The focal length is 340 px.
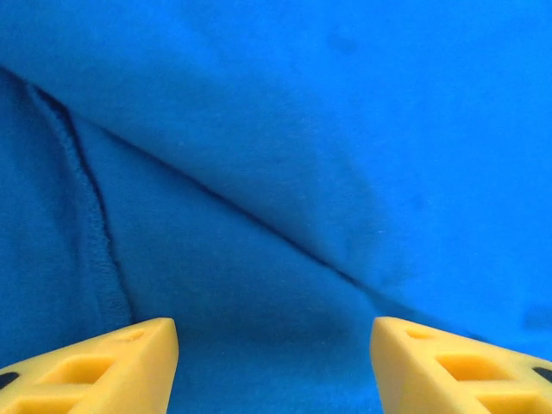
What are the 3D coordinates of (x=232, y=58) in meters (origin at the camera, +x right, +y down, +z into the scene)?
(-0.012, -0.045, 0.102)

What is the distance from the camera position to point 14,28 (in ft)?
0.27

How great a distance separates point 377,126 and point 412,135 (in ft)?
0.06

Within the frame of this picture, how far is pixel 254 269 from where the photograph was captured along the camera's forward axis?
0.10 meters

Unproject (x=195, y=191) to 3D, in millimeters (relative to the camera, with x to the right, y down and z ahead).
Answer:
(-22, -5, 100)

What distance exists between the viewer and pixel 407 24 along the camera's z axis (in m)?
0.13

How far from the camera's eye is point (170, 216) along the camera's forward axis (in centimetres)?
9.6

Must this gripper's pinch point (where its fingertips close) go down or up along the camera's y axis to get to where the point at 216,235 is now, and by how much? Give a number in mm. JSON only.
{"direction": "up", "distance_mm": 27}

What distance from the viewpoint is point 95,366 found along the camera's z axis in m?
0.07

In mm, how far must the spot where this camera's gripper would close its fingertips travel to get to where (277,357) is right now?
21

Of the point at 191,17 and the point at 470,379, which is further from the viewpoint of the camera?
the point at 191,17

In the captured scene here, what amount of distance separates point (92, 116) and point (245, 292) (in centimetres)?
6.5

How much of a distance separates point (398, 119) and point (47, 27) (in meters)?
0.11

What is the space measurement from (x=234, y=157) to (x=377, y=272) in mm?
63

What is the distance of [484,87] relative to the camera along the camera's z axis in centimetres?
14.4

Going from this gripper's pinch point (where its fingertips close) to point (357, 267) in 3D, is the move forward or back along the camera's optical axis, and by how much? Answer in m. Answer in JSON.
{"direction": "forward", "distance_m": 0.023}

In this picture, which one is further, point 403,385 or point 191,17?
point 191,17

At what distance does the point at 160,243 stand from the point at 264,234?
0.03 metres

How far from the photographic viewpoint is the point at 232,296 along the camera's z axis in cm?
10.2

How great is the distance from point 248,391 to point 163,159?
75mm

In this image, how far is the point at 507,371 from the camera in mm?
63

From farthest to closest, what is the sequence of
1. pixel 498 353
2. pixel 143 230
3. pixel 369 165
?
1. pixel 369 165
2. pixel 143 230
3. pixel 498 353

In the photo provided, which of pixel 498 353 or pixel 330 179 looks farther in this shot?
pixel 330 179

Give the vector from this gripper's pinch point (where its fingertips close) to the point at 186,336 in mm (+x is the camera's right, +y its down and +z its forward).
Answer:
(-25, 2, 6)

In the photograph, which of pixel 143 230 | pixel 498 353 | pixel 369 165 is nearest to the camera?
pixel 498 353

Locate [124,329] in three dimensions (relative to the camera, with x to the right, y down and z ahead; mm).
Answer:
(-35, 29, 81)

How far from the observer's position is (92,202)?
89 millimetres
